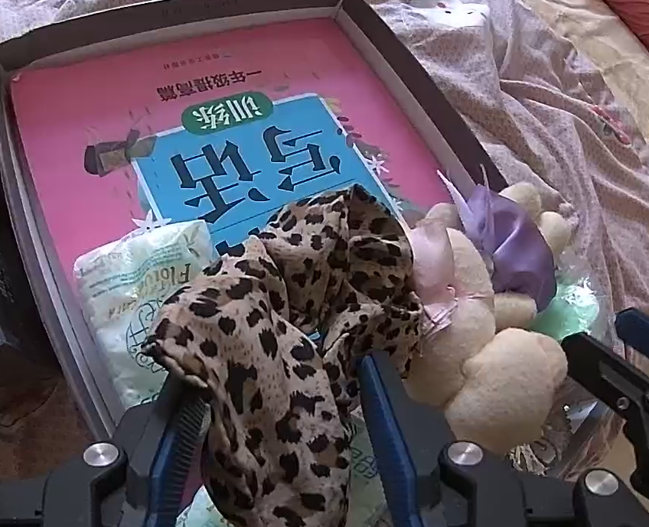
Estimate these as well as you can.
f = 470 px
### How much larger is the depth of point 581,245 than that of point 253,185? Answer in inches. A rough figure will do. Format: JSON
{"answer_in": 3}

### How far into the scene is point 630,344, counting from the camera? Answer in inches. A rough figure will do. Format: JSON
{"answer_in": 8}

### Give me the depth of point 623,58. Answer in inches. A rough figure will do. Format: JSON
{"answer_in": 19}

